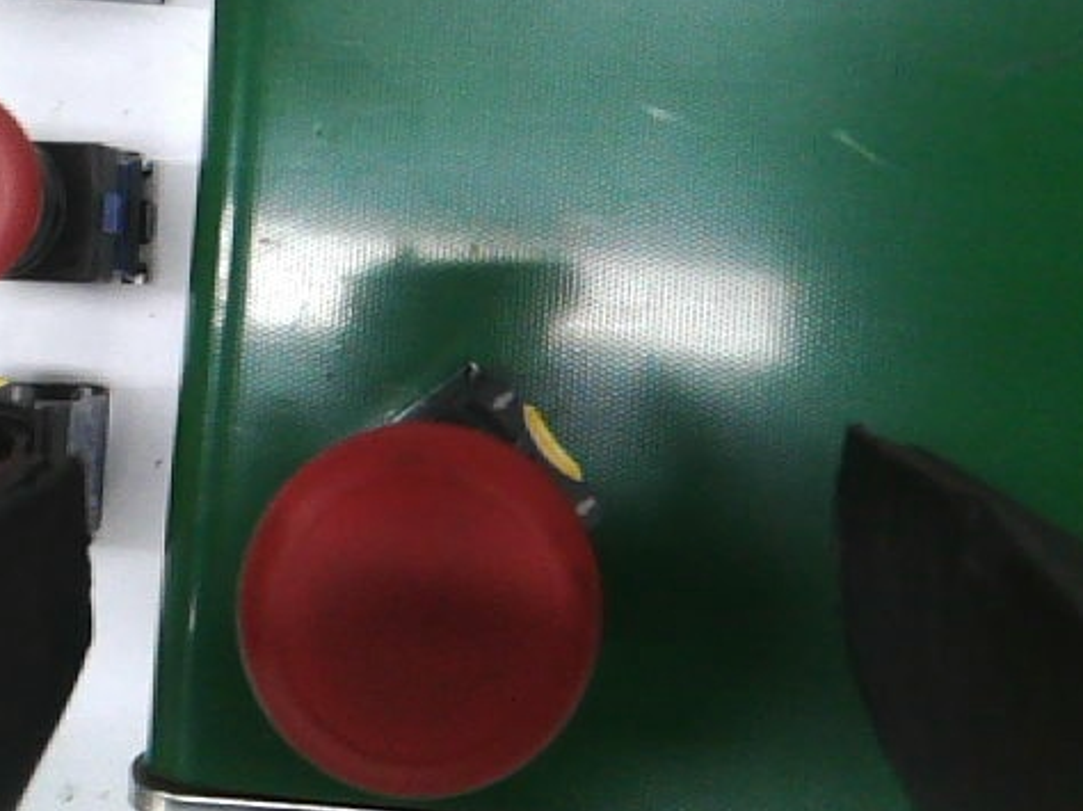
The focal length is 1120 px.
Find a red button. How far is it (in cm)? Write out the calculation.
Position in the image: (419, 597)
Opposite edges: (419, 423), (419, 796)
Size in the image = 796 − 423 = 373 px
Actual size ≈ 3.8 cm
Depth = focal length × actual size ÷ size in the image = 1120 × 3.8 ÷ 373 = 11.4 cm
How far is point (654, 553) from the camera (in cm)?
18.9
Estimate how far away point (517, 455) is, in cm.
12.5
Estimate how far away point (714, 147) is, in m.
0.191
